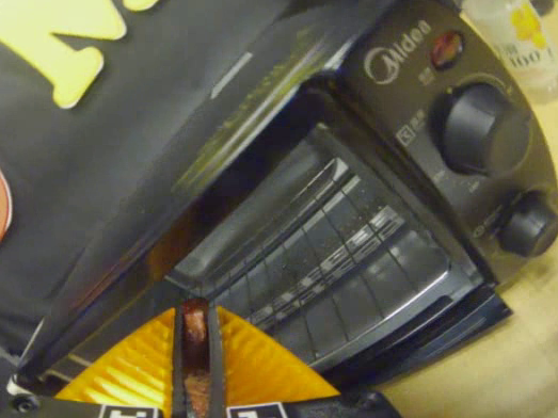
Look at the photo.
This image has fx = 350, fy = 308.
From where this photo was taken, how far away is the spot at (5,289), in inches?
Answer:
18.9 inches
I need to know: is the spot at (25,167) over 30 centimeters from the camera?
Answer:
Yes
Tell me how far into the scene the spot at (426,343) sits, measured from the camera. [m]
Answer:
0.186 meters
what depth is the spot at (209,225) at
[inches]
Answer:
4.9 inches
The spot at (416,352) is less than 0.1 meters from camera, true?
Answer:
No
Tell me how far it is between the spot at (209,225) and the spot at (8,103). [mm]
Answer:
534 millimeters
